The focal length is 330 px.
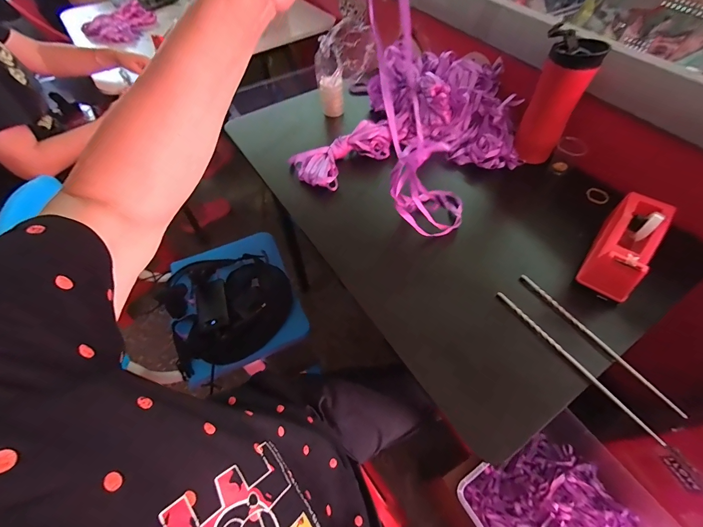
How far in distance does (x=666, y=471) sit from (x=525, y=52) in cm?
87.0

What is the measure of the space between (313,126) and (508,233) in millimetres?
516

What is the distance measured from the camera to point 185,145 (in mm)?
289

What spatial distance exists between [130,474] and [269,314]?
0.63 m

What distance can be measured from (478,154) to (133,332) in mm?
1435

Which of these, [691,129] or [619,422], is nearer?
[691,129]

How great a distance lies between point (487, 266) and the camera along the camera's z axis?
0.80 meters

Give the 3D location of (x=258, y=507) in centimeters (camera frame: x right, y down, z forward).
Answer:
(-6.5, 17.2, 23.1)

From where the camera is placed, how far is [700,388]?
0.59m

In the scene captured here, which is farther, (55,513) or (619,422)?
(619,422)

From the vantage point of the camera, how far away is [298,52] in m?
1.26

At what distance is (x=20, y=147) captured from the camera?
2.514 ft

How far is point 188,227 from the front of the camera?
1578 mm

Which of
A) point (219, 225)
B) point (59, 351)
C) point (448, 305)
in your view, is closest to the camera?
point (59, 351)

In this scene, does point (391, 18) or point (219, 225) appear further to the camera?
point (219, 225)

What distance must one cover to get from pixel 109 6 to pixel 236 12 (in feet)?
6.00

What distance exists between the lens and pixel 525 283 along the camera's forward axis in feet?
1.58

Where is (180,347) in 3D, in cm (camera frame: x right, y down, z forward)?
(-41.3, 20.3, 79.2)

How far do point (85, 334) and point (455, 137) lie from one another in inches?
25.70

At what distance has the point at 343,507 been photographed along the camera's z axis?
14.47 inches

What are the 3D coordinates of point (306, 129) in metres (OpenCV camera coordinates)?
(-0.102, -0.305, 0.745)

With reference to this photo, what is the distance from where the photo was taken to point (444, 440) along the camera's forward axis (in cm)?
95.6

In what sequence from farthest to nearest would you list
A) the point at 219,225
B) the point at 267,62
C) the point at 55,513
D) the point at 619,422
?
the point at 219,225 → the point at 267,62 → the point at 619,422 → the point at 55,513
